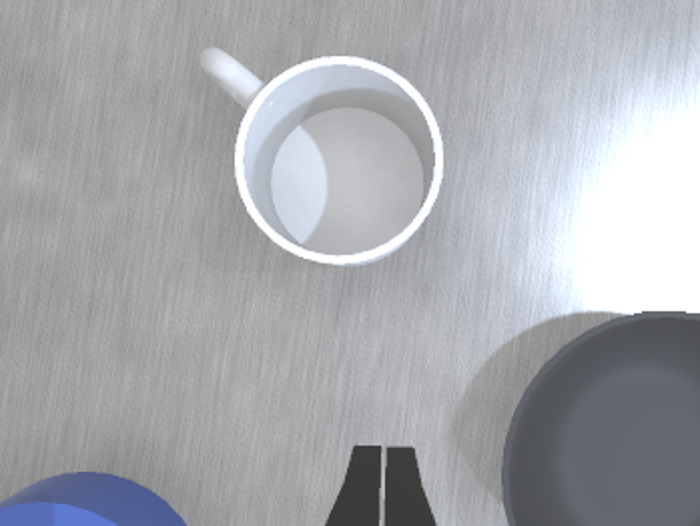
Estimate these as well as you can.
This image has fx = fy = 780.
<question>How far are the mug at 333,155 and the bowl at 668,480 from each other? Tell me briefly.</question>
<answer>Around 21.2 cm.</answer>
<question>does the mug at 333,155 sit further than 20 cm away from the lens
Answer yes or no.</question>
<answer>yes</answer>
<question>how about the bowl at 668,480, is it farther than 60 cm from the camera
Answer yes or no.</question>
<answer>no</answer>
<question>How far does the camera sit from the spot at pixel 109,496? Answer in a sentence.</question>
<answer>It's 33.5 cm away.</answer>
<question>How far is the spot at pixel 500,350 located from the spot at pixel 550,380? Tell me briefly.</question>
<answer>approx 3.2 cm</answer>
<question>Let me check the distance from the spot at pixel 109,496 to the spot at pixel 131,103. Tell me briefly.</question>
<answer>Best guess: 17.6 cm.</answer>
